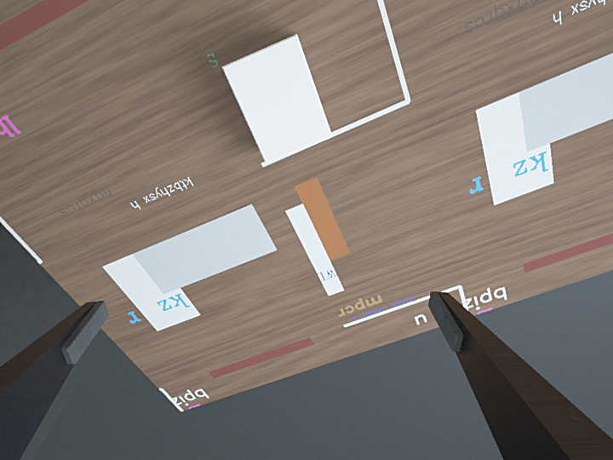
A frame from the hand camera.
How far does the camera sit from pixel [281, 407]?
1.571 meters

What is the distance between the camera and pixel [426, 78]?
0.268 meters

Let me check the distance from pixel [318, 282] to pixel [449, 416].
1.643 meters

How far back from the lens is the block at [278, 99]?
0.245 meters

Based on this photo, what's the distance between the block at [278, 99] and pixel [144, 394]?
1.615 meters

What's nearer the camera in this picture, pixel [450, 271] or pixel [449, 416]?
Pixel [450, 271]

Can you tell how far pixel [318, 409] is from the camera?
1.586 meters

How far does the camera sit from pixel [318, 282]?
0.352 meters

